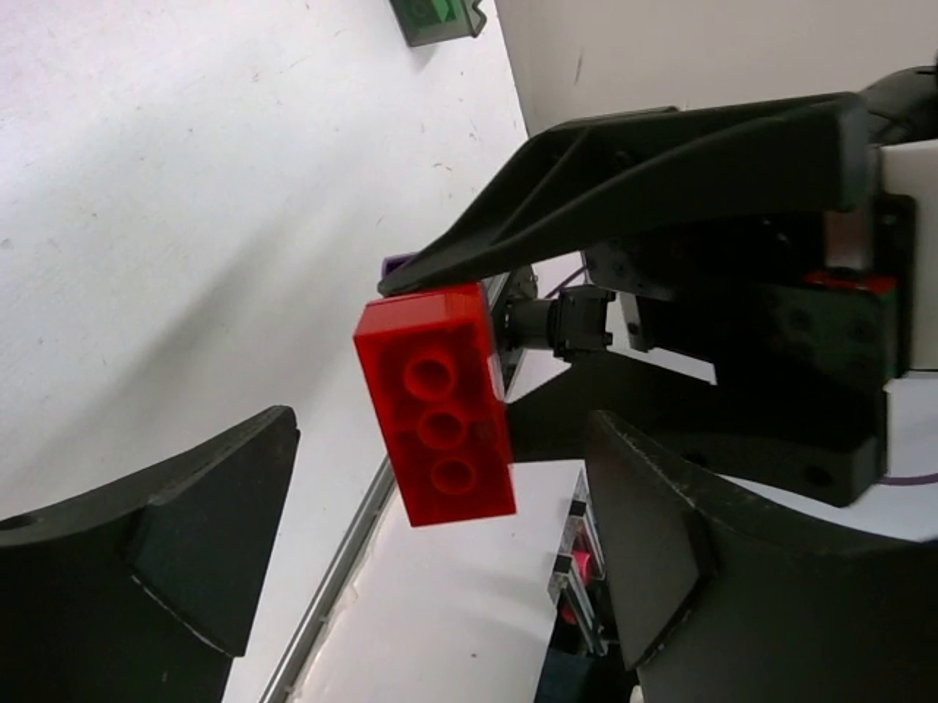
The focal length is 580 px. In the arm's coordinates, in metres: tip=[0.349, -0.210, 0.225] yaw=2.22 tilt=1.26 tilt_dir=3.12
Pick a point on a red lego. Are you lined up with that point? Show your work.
Red lego: at (425, 344)
Where the gripper would land if it went straight down: (428, 420)
Offset right in the image ≈ -0.006 m
Offset up in the image ≈ 0.020 m
Image right, in the arm's axes = (cos(yaw), sin(yaw)) = (cos(2.22), sin(2.22)) = (-0.605, 0.797)
Image up, in the arm's axes = (-sin(yaw), cos(yaw)) = (-0.797, -0.605)
Move = offset right × image right + offset up × image up = -0.006 × (-0.605, 0.797) + 0.020 × (-0.797, -0.605) = (-0.012, -0.017) m
Target = tip + move = (0.349, -0.210) + (-0.012, -0.017) = (0.337, -0.227) m
Distance to move = √((-0.012)² + (-0.017)²) = 0.021 m
Lined up (within 0.02 m)? 0.021 ≥ 0.02, so no
